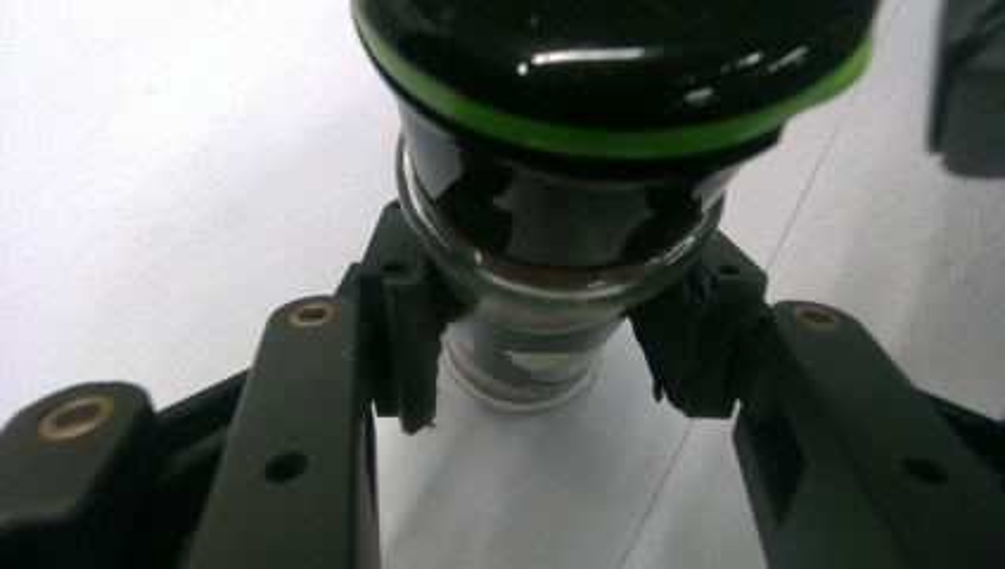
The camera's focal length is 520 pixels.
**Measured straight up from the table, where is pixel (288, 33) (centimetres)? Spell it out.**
zero centimetres

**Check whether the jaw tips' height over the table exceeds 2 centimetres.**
yes

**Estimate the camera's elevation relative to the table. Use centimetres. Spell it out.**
thirteen centimetres

